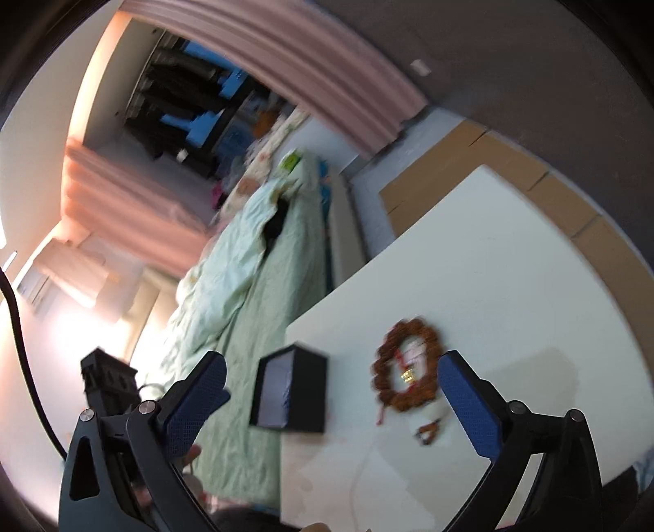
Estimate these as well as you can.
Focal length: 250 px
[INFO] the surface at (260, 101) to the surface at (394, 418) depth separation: 180 centimetres
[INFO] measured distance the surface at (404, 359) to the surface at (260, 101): 273 centimetres
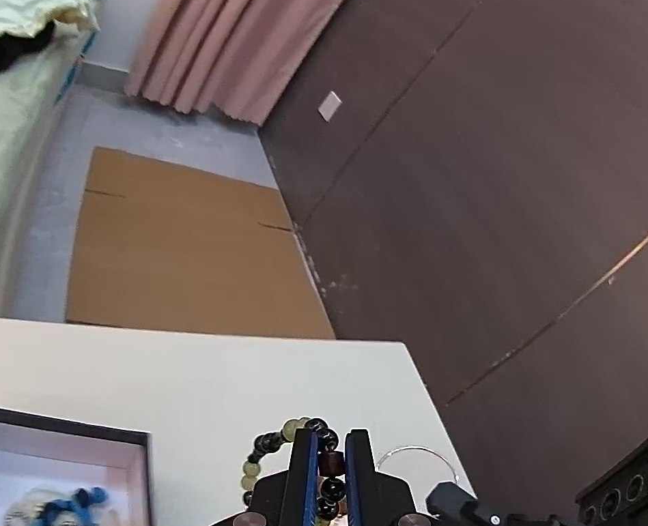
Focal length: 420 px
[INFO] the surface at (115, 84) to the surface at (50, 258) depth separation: 61 centimetres
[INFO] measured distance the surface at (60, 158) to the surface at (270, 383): 110 centimetres
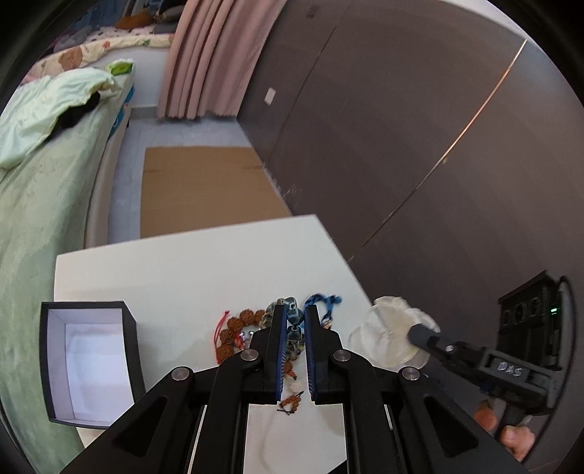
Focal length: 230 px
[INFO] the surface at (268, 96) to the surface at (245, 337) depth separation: 86 centimetres
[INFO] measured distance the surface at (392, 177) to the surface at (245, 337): 62 centimetres
